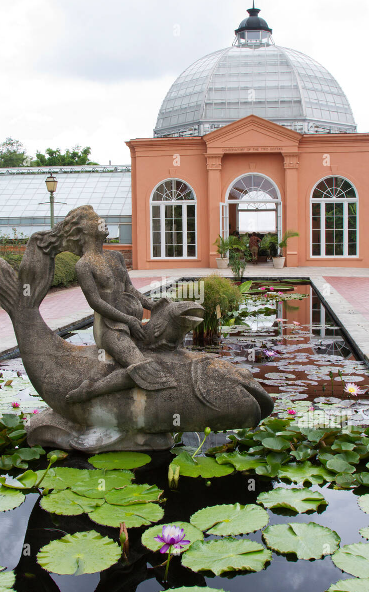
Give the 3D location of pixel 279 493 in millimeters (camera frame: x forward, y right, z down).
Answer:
(2850, 472, 984)

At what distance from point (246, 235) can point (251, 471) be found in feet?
78.9

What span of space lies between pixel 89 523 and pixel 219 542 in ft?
2.04

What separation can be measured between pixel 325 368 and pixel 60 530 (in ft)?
11.5

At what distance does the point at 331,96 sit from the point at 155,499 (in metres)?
24.5

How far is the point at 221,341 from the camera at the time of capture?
706cm

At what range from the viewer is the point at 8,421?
369cm

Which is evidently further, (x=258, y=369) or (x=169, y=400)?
(x=258, y=369)

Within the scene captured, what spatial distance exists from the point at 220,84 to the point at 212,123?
6.13 ft

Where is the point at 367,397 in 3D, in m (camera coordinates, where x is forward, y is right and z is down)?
(4.50, 1.43, 0.80)

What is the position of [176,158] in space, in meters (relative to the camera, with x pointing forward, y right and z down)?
(20.74, -0.29, -4.91)

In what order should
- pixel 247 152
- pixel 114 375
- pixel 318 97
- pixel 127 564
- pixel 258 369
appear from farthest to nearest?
pixel 318 97 → pixel 247 152 → pixel 258 369 → pixel 114 375 → pixel 127 564

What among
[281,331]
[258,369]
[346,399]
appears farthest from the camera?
[281,331]

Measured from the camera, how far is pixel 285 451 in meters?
3.33

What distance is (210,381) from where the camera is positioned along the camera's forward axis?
3.37 meters

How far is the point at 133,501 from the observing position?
2.71 meters

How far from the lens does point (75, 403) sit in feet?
11.1

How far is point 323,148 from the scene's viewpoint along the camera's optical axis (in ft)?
66.4

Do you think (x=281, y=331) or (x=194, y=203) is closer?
(x=281, y=331)

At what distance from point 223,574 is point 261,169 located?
19.3 m

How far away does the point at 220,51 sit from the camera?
86.4ft

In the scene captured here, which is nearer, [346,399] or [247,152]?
[346,399]

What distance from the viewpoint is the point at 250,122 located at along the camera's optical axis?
65.3 ft
